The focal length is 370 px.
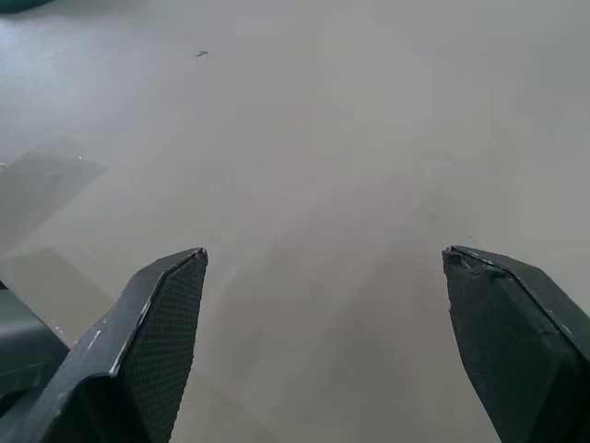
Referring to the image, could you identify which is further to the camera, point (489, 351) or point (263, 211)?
point (263, 211)

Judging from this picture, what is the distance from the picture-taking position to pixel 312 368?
0.109 metres

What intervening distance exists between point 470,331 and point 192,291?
67 millimetres

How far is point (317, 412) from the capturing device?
99 mm

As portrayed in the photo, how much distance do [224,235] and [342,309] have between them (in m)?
0.059

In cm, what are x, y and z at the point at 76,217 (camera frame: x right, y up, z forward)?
(-10.3, 0.2, 17.3)

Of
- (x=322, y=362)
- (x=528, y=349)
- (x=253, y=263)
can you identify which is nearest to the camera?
(x=528, y=349)

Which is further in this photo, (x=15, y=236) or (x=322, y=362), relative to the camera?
(x=15, y=236)

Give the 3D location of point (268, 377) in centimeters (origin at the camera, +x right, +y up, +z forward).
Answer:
(-0.7, -4.7, 11.0)

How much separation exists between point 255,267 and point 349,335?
4.5 cm

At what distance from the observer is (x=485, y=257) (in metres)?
0.084

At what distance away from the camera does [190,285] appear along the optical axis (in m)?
0.088

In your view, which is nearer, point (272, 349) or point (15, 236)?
point (272, 349)

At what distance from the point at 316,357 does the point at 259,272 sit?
0.129 feet

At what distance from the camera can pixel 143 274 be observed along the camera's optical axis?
76mm

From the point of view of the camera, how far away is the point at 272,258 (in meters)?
0.140

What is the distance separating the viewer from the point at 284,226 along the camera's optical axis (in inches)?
5.90

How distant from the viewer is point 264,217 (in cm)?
15.4

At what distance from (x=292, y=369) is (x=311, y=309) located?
2.1 cm

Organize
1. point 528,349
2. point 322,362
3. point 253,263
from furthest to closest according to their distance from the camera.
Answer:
point 253,263 > point 322,362 > point 528,349

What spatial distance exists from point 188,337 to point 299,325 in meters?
0.045

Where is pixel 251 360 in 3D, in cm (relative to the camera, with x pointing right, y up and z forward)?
(-1.2, -4.4, 11.4)

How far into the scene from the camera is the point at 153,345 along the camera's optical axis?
0.212 feet
